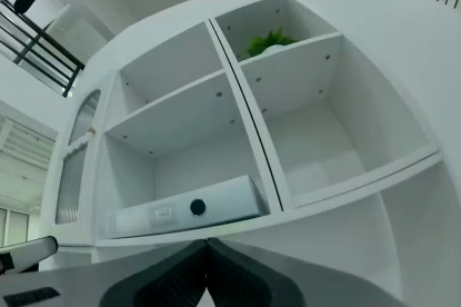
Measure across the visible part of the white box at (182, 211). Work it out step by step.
Real size ≈ 6.0 cm
Edges: (179, 195), (187, 231)
Size in the image = sqrt((187 - 179)^2 + (231 - 195)^2) = 37 px
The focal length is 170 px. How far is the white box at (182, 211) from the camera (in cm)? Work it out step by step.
Depth = focal length * real size / size in the image = 170 * 6.0 / 37 = 27.6 cm
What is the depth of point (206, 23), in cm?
47.0
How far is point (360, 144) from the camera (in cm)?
35.5
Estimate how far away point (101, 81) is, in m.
0.60
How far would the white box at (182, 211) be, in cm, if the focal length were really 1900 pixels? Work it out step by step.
Depth = focal length * real size / size in the image = 1900 * 6.0 / 37 = 308.1 cm
